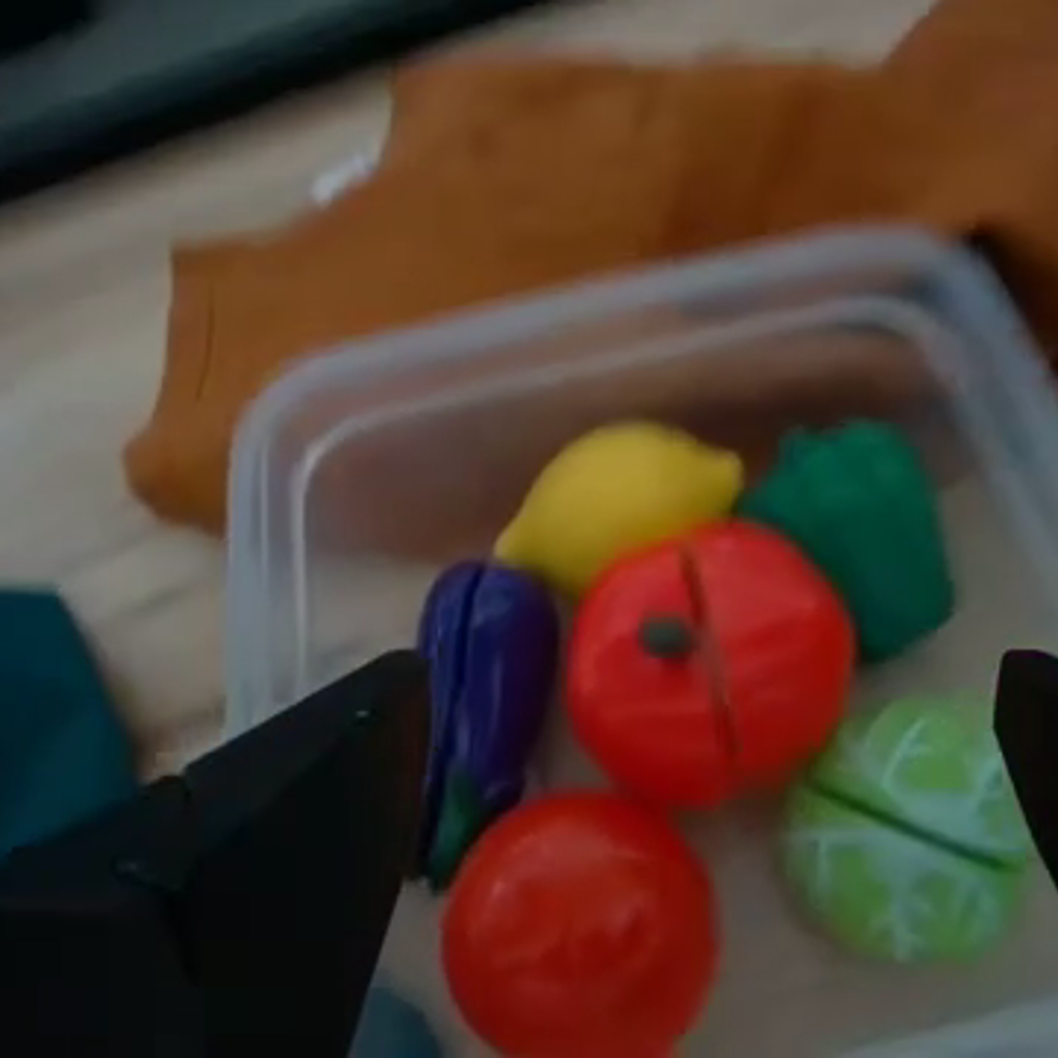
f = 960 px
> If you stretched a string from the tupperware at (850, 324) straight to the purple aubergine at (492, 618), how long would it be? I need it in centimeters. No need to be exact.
11 centimeters
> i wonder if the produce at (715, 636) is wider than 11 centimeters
Nope
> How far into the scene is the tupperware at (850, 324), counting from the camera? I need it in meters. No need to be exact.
0.23 meters from the camera.
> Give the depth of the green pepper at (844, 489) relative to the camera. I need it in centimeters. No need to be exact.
Its depth is about 21 centimeters.
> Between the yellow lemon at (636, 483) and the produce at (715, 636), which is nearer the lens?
The produce is the nearer one.
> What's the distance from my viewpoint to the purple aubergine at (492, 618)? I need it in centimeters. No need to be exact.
Estimated at 21 centimeters.
